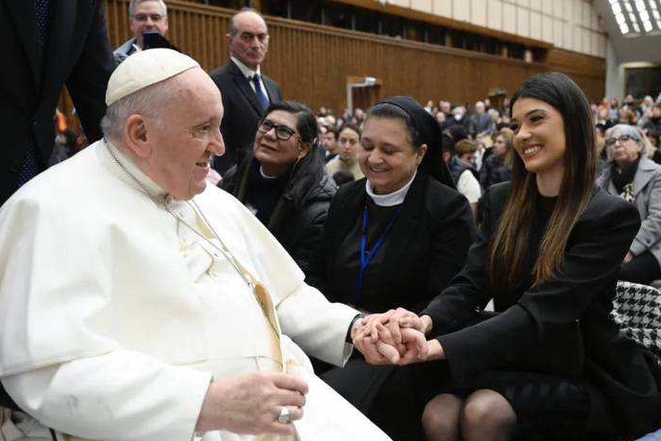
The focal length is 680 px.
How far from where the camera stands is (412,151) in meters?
2.64

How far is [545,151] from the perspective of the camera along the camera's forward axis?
2122 mm

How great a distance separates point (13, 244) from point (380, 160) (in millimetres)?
1540

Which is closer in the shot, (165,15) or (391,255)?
(391,255)

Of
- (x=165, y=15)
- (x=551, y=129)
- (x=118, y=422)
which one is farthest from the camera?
(x=165, y=15)

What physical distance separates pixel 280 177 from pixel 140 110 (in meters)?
1.86

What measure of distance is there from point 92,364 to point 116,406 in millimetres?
86

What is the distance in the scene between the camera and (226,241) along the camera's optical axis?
5.49 ft

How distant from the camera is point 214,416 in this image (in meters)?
1.22

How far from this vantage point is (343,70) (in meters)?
16.3

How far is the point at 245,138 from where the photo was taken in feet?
13.6

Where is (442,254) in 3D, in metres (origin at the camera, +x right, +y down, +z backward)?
(0.41, 0.13, -2.53)

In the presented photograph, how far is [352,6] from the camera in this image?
54.5 ft

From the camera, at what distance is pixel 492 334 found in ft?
6.43

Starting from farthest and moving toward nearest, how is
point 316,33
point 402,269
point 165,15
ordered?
point 316,33 → point 165,15 → point 402,269

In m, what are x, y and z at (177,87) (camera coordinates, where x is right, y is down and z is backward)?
(-0.32, -0.28, -1.41)

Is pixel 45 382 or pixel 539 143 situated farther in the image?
pixel 539 143

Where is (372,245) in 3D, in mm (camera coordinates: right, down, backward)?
(161, 94, -2601)

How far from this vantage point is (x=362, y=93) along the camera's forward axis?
681 inches

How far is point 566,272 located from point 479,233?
0.41 m

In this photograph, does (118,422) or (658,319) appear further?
(658,319)

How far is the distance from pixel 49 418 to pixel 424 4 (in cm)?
1908

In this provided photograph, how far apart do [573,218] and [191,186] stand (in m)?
1.18
